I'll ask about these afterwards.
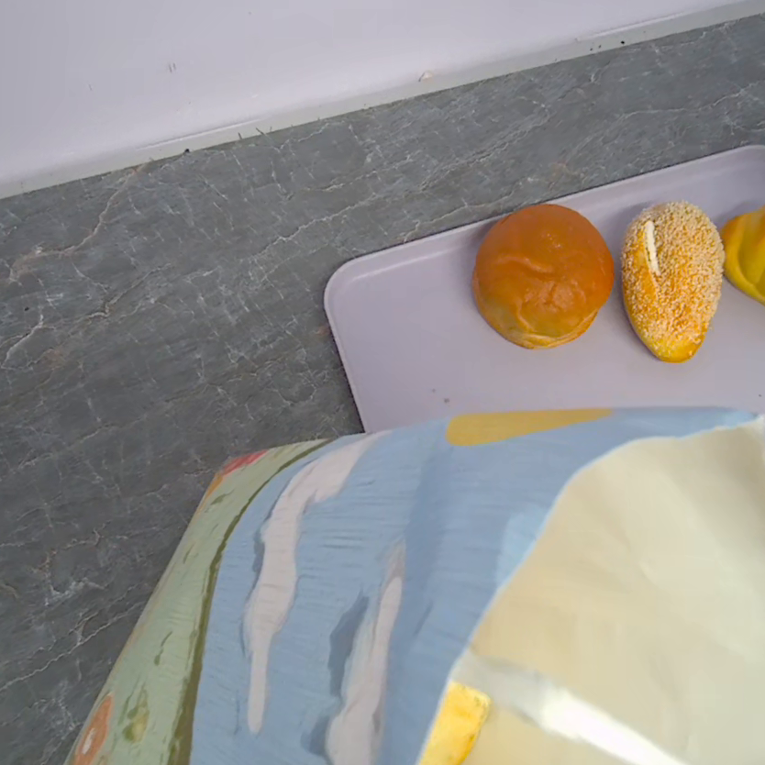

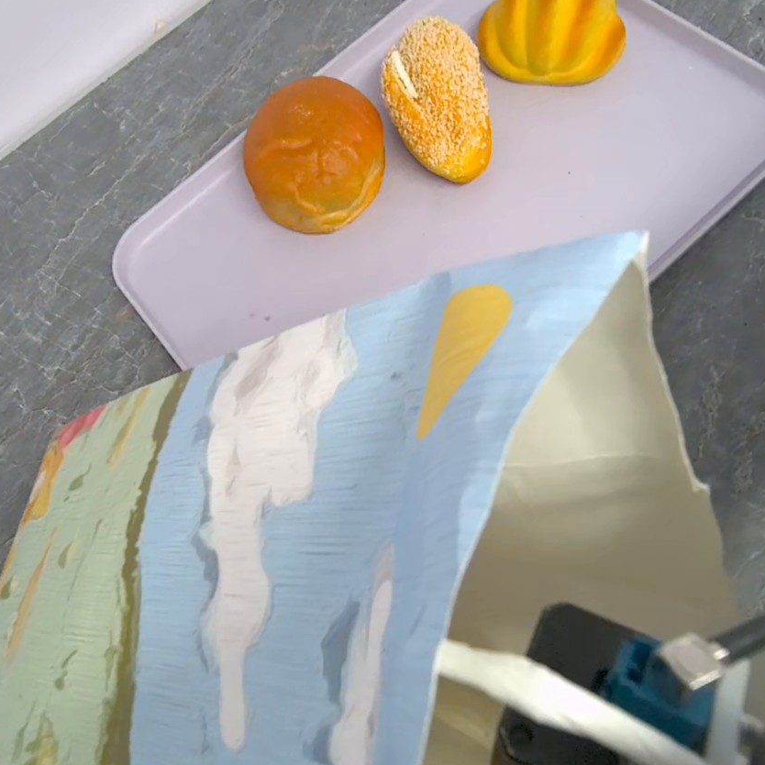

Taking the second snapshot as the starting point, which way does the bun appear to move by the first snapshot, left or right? right
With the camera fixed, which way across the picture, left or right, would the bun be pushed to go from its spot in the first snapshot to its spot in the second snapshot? left
